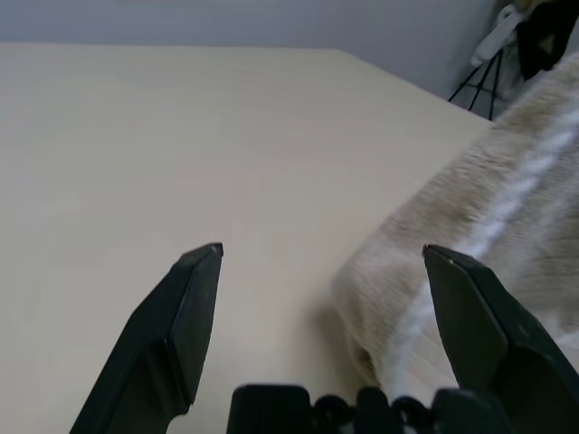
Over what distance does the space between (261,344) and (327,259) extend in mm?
110

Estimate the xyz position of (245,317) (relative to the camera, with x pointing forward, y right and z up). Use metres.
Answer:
(0.270, -0.033, -0.072)

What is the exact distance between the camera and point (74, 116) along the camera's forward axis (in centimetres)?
49.8

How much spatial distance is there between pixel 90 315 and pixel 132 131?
12.10 inches

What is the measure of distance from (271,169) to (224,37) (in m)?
0.667

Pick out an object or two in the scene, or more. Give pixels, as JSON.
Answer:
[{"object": "towel", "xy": [488, 226]}]

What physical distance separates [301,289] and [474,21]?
1.540 meters

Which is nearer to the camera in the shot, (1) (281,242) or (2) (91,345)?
(2) (91,345)

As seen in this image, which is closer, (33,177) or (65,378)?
(65,378)

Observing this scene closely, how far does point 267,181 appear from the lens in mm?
428

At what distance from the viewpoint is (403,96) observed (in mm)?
795

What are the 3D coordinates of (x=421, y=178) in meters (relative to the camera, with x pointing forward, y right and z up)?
(0.490, 0.181, 0.061)

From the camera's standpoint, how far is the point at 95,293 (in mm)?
270

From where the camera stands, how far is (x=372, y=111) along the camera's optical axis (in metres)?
0.682

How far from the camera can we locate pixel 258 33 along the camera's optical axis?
0.980 metres

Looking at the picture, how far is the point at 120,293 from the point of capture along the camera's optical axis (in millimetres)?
273

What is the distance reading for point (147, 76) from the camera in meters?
0.672

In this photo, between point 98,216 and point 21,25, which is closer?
point 98,216
